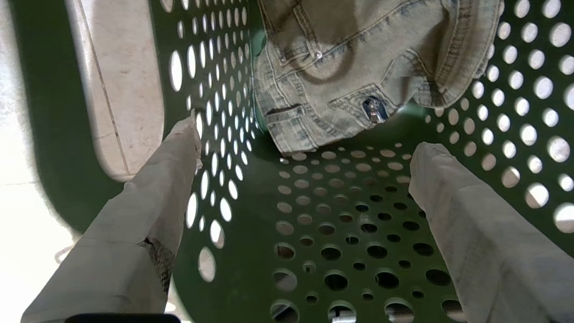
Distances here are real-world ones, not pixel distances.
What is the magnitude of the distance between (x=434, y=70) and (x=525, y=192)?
139mm

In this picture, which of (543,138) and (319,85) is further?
(319,85)

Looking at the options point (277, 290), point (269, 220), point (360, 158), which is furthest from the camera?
point (360, 158)

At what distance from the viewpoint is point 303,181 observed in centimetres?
38.5

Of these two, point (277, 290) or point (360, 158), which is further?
point (360, 158)

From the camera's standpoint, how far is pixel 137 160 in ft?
1.69

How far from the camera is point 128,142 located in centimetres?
50.6

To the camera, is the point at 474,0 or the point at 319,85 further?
the point at 319,85

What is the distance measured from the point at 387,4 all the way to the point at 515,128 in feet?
0.52

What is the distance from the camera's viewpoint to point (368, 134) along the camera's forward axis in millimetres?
467

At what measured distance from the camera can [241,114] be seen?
338 millimetres

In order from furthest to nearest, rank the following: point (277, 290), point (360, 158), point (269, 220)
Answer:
point (360, 158) → point (269, 220) → point (277, 290)

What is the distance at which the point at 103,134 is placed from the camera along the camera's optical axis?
500mm

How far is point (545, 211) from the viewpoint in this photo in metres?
0.28

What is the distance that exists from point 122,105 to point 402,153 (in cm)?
38.6

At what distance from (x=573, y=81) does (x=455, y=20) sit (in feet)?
0.31

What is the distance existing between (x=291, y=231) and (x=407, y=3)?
0.702 ft

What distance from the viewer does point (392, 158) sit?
0.43 metres

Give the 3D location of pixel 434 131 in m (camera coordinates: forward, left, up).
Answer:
(0.448, -0.186, 0.038)

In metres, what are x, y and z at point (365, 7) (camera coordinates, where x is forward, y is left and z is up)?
(0.308, -0.068, 0.134)

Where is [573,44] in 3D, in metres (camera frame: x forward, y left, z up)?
(0.254, -0.203, 0.083)

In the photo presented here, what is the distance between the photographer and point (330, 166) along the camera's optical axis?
0.41 metres

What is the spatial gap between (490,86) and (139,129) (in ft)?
1.45
